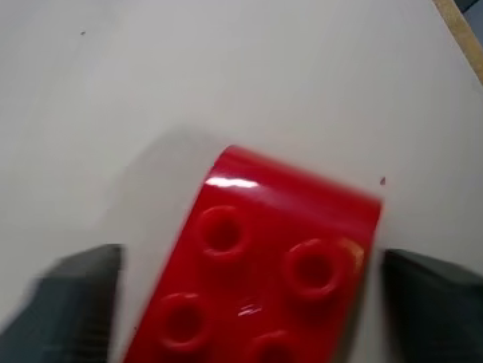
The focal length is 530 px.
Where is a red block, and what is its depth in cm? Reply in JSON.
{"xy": [248, 318], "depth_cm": 8.5}
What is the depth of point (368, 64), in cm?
11.4
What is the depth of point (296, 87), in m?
0.114
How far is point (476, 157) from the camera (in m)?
0.103
